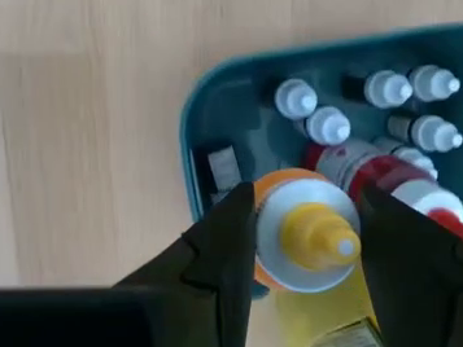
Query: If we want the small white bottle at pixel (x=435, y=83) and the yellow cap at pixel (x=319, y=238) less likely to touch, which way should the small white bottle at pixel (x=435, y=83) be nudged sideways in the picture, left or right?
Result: Right.
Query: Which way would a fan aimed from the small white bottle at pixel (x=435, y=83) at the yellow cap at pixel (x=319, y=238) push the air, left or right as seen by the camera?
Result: Left.
